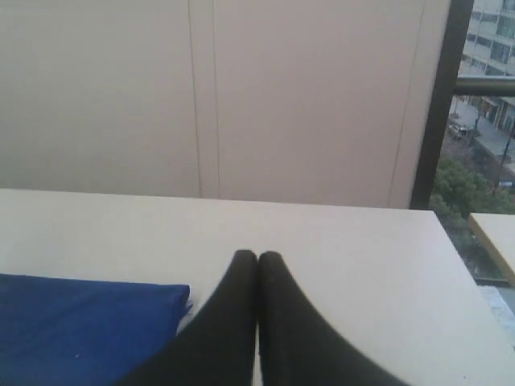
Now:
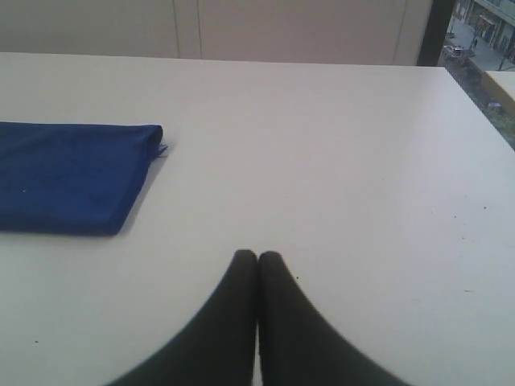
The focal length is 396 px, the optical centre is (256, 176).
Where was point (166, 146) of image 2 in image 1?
[192, 303]
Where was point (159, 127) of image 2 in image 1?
[187, 287]
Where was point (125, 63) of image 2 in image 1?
[155, 204]
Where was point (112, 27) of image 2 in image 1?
[142, 160]
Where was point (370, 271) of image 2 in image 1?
out of view
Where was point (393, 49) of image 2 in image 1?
[389, 176]
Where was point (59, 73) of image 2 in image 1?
[100, 218]
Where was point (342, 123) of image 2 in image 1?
[342, 274]
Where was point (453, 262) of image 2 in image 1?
out of view
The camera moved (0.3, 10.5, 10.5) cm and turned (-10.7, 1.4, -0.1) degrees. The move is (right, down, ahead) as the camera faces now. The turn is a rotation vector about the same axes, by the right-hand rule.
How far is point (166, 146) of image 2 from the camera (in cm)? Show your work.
Same point in image 1: (192, 303)
Lens distortion: small
Corrected for the turn = (192, 303) rotated by (10.7, -1.4, 0.1) degrees = (185, 225)
Parallax in y = 225 - 146 = 79 px
Pixels from centre = 225 - 176 = 49 px
Depth = (focal length · move down - pixels from centre · move ahead) / parallax = (396 · 10.5 - 49 · 10.5) / 79 = (4158 - 514.5) / 79 = 3643.5 / 79 = 46.1 cm
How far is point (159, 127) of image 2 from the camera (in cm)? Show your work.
Same point in image 1: (187, 287)
Lens distortion: small
Corrected for the turn = (187, 287) rotated by (10.7, -1.4, 0.1) degrees = (179, 211)
Parallax in y = 211 - 127 = 84 px
Pixels from centre = 211 - 176 = 35 px
Depth = (focal length · move down - pixels from centre · move ahead) / parallax = (396 · 10.5 - 35 · 10.5) / 84 = (4158 - 367.5) / 84 = 3790.5 / 84 = 45.1 cm
